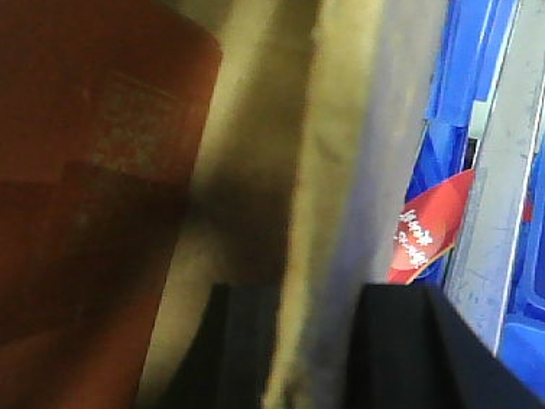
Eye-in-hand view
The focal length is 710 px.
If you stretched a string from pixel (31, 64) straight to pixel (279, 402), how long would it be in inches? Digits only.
4.2

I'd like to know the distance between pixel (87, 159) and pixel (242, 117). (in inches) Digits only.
3.6

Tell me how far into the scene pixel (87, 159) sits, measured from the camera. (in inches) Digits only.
7.8

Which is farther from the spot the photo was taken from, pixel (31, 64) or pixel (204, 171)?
pixel (204, 171)

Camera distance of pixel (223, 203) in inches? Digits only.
11.0

